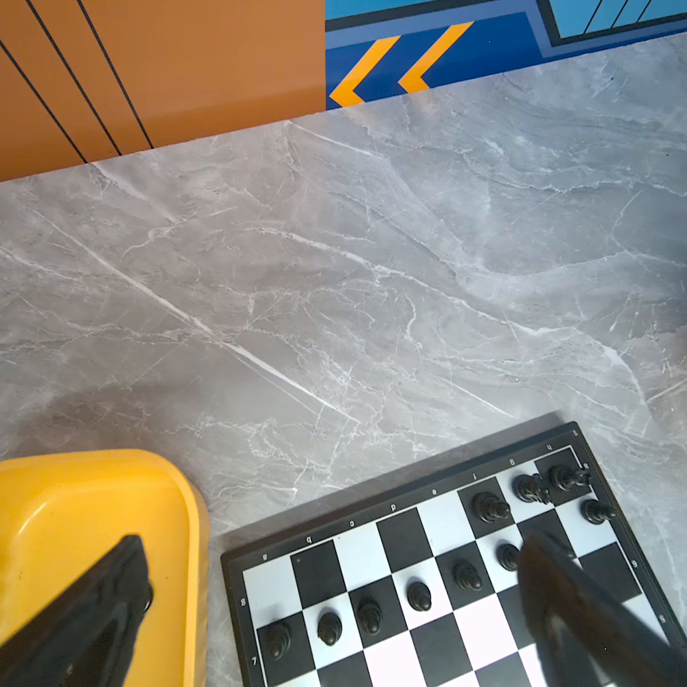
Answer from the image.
[INFO] wrist-cam gripper alignment to the board at (393, 630): 4.0 centimeters to the right / 18.5 centimeters down.
[INFO] the board at (393, 630) observed depth: 25.2 centimeters.
